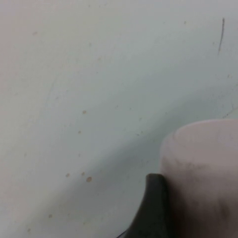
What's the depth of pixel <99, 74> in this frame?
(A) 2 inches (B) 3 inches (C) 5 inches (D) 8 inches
D

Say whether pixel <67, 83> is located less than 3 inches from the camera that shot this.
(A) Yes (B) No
B

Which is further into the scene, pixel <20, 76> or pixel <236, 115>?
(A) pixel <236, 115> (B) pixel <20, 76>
A

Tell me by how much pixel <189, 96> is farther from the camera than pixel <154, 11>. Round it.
2 inches

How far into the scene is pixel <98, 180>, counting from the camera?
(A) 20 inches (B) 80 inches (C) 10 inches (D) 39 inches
C

